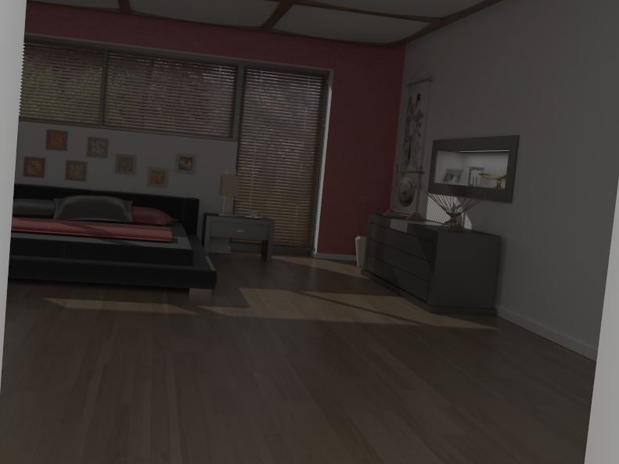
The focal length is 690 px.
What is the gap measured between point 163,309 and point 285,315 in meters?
0.80

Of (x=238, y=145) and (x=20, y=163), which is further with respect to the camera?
(x=238, y=145)

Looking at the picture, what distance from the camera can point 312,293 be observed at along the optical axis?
218 inches

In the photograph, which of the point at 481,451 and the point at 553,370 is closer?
the point at 481,451

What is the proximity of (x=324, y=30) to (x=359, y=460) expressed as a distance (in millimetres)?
5070

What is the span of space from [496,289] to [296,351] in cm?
228

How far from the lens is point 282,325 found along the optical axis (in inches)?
170

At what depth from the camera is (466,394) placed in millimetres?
3267

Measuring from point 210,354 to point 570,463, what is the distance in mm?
1721

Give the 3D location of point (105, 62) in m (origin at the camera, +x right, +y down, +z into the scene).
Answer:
(-2.18, -1.81, 7.27)

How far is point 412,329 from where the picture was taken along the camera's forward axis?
4.55 metres

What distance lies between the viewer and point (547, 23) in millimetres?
4957

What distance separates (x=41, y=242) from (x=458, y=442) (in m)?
3.37

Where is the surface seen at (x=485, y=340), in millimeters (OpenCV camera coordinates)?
(1108, 684, 4446)

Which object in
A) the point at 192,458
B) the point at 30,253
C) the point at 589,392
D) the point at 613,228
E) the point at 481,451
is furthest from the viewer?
the point at 30,253

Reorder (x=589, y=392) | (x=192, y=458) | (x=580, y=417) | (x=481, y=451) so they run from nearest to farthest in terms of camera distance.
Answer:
(x=192, y=458), (x=481, y=451), (x=580, y=417), (x=589, y=392)

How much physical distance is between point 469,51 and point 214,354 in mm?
3946

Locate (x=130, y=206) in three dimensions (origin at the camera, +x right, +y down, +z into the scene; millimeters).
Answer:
(-1728, -241, 6622)

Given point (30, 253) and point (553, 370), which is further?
point (30, 253)

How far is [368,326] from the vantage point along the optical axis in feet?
14.8

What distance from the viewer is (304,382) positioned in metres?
3.20

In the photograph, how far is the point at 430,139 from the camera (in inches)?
272

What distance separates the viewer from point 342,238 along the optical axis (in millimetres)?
7831
